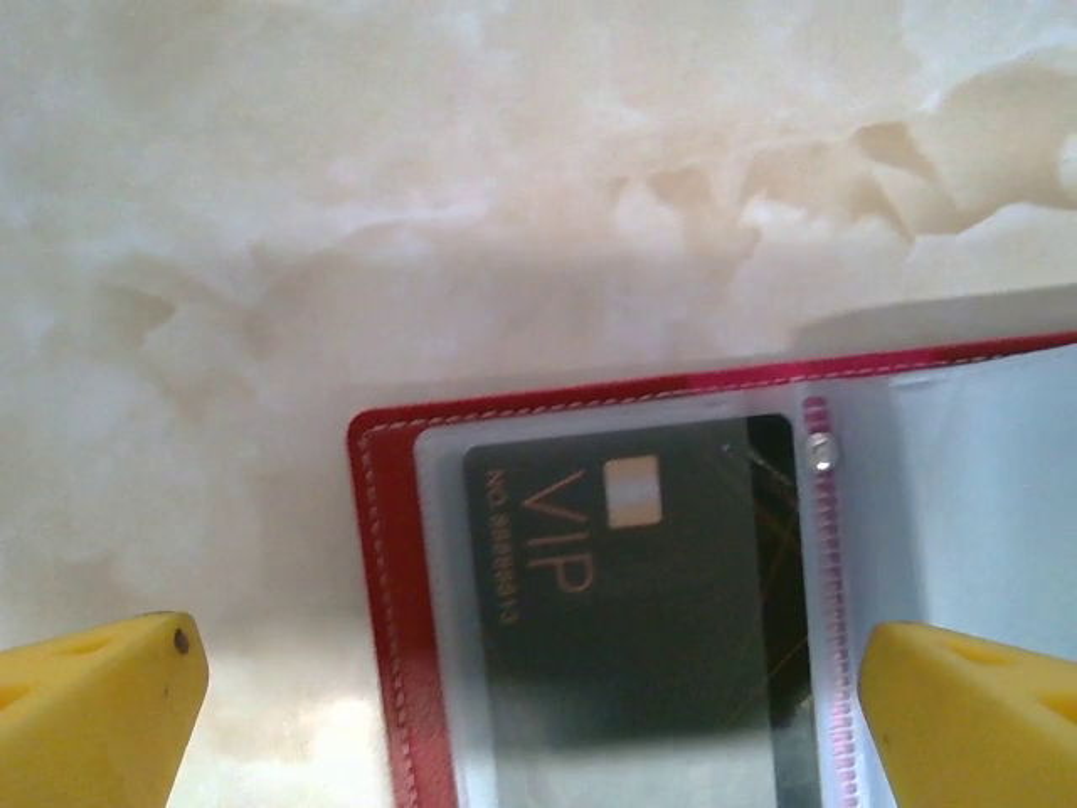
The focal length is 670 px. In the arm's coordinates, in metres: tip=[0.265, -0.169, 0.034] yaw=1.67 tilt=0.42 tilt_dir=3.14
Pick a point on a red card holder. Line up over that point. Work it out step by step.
Red card holder: pixel (382, 436)
Spot straight below the gripper: (527, 605)
Gap right in the picture ≈ -0.025 m
Gap up in the picture ≈ 0.029 m
Picture right, in the arm's axes = (cos(yaw), sin(yaw)) = (cos(1.67), sin(1.67)) = (-0.099, 0.995)
Picture up, in the arm's axes = (-sin(yaw), cos(yaw)) = (-0.995, -0.099)
Move = gap right * picture right + gap up * picture up = -0.025 * (-0.099, 0.995) + 0.029 * (-0.995, -0.099) = (-0.026, -0.028) m
Target = tip + move = (0.265, -0.169) + (-0.026, -0.028) = (0.239, -0.197) m
Length of the move = sqrt((-0.026)^2 + (-0.028)^2) = 0.038 m
Lined up already (within 0.02 m)? 0.038 >= 0.02, so no
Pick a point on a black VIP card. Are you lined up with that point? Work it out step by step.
Black VIP card: pixel (636, 551)
Spot straight below the gripper: (527, 605)
Gap right in the picture ≈ 0.018 m
Gap up in the picture ≈ 0.010 m
Picture right, in the arm's axes = (cos(yaw), sin(yaw)) = (cos(1.67), sin(1.67)) = (-0.099, 0.995)
Picture up, in the arm's axes = (-sin(yaw), cos(yaw)) = (-0.995, -0.099)
Move = gap right * picture right + gap up * picture up = 0.018 * (-0.099, 0.995) + 0.010 * (-0.995, -0.099) = (-0.012, 0.017) m
Target = tip + move = (0.265, -0.169) + (-0.012, 0.017) = (0.253, -0.152) m
Length of the move = sqrt((-0.012)^2 + 0.017^2) = 0.021 m
Lined up (within 0.02 m)? 0.021 >= 0.02, so no
